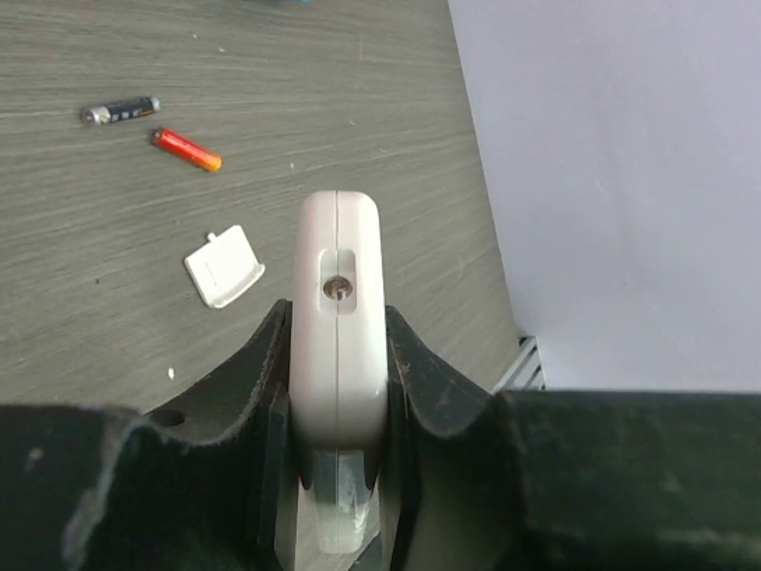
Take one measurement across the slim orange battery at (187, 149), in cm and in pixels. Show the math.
Actual span ≈ 4.3 cm
Edges: (154, 133), (220, 166)
Span in the image = √((220 − 154)² + (166 − 133)²) = 74 px
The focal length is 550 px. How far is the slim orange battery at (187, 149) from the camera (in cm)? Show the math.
Depth = focal length × actual span / span in the image = 550 × 4.3 / 74 = 32.0 cm
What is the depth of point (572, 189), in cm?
68.7
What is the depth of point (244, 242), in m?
0.347
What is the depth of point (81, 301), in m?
0.259
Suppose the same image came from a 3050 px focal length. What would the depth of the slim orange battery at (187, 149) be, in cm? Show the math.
Depth = focal length × actual span / span in the image = 3050 × 4.3 / 74 = 177.2 cm
